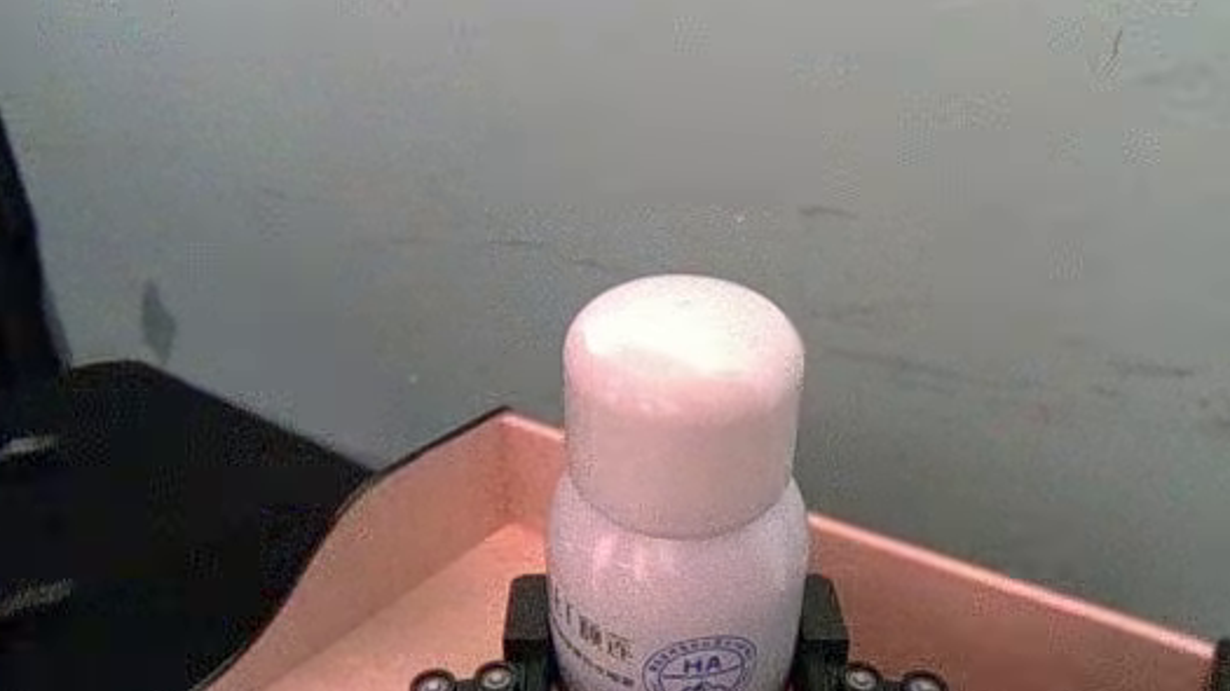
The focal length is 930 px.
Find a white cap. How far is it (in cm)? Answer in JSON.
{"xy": [678, 364], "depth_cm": 11.3}
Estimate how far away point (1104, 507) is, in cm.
33.8
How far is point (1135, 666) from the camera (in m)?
0.26
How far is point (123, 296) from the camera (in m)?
0.81
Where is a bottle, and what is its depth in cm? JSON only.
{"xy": [678, 516], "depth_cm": 12.0}
